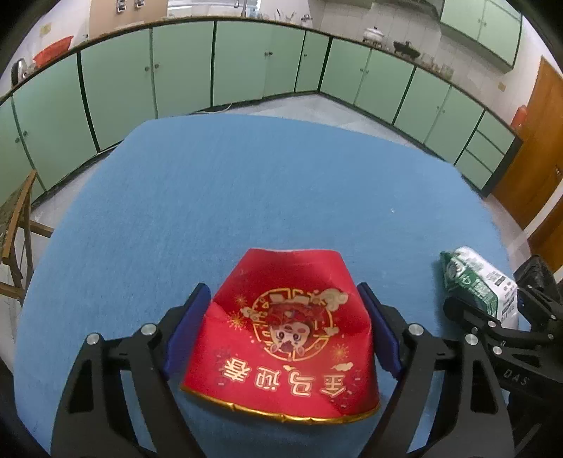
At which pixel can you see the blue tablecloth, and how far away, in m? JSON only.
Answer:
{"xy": [246, 194], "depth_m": 0.175}

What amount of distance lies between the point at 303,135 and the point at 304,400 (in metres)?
0.268

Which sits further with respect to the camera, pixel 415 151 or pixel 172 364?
pixel 415 151

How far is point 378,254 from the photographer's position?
0.155 m

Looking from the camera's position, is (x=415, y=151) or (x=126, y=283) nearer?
(x=126, y=283)

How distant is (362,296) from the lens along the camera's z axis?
0.100m

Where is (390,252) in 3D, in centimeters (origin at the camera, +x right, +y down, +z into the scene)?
(8.5, 1.7, 15.8)

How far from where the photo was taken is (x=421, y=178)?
0.245 meters

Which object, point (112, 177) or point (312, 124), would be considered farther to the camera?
point (312, 124)

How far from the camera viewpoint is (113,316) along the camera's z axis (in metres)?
0.096

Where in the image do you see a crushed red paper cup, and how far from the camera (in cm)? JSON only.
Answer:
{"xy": [281, 338], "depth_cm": 9.1}

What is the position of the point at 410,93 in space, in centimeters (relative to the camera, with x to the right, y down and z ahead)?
(116.6, -126.8, 143.3)

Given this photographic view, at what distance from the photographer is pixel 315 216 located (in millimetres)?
170

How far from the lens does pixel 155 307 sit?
0.107m

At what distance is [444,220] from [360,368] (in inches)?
8.19

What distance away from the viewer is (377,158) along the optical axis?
25.1 cm

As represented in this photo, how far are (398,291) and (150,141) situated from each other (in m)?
0.301

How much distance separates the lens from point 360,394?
0.068 m

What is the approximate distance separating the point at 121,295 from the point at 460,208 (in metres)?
0.374

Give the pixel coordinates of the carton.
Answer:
(478,285)
